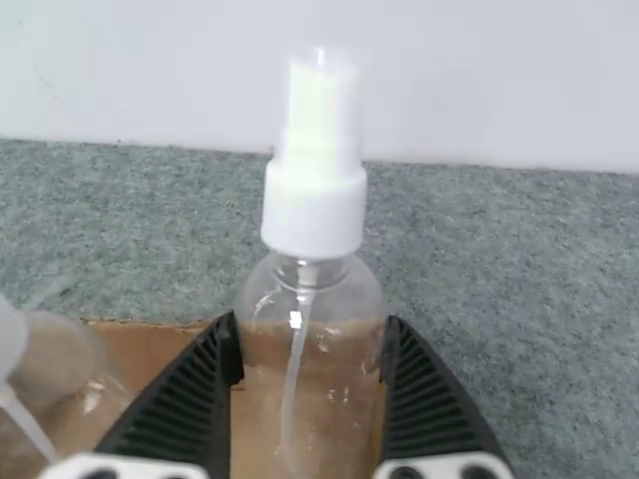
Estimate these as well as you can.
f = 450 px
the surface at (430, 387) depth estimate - 0.097 m.
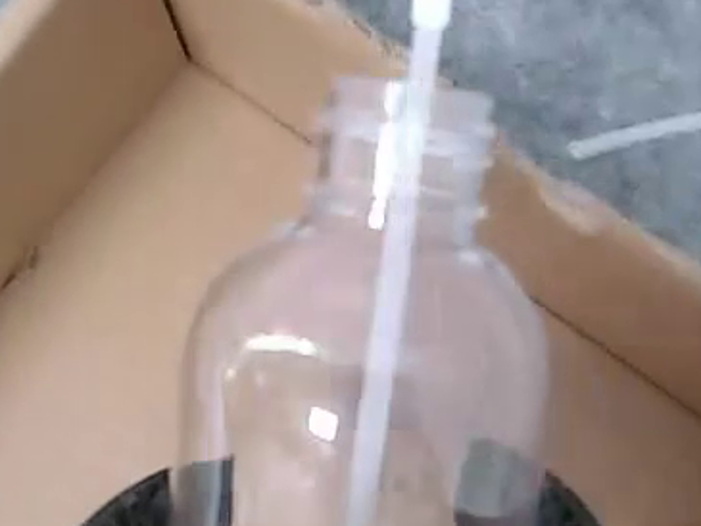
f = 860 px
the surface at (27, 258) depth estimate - 0.178 m.
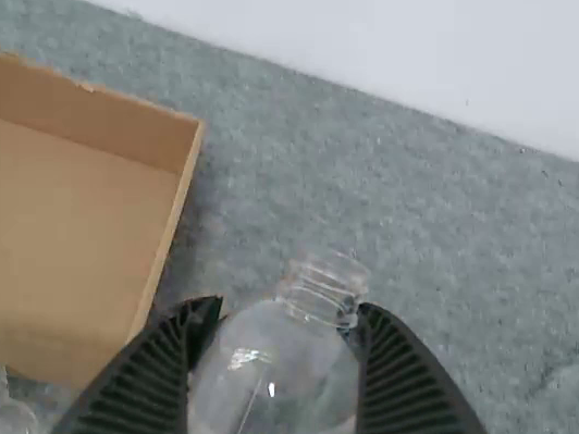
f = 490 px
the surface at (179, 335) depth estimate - 0.107 m.
